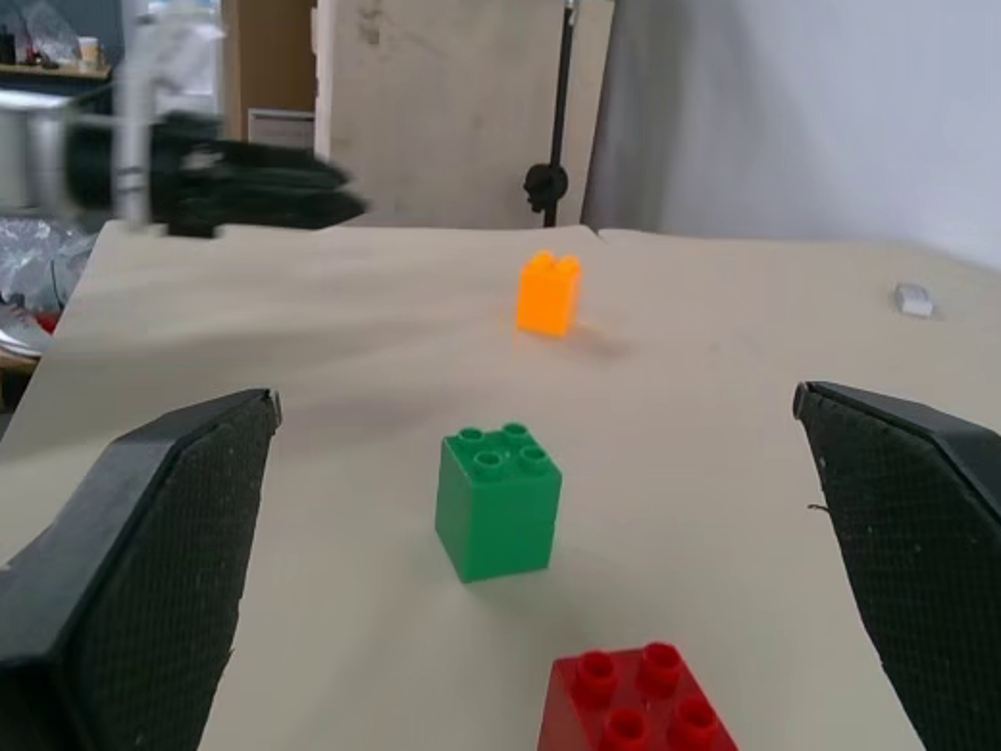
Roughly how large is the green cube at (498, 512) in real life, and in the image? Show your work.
Physical size ≈ 4.8 cm
Edge pixels: (498, 430), (498, 574)
Size in the image = 574 − 430 = 144 px
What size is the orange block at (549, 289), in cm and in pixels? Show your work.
Physical size ≈ 4.7 cm
Edge pixels: (543, 334), (554, 258)
Size in the image = √((554 − 543)² + (334 − 258)²) = 77 px
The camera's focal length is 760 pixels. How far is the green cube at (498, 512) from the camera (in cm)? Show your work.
Depth = focal length × physical size / size in the image = 760 × 4.8 / 144 = 25.3 cm
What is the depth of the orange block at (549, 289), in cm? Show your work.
Depth = focal length × physical size / size in the image = 760 × 4.7 / 77 = 46.4 cm
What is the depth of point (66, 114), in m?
0.32
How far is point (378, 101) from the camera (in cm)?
106.8
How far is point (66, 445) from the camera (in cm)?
29.5
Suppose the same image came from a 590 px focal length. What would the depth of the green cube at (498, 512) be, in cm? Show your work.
Depth = focal length × physical size / size in the image = 590 × 4.8 / 144 = 19.7 cm
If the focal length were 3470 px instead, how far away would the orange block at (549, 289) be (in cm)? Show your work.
Depth = focal length × physical size / size in the image = 3470 × 4.7 / 77 = 211.8 cm
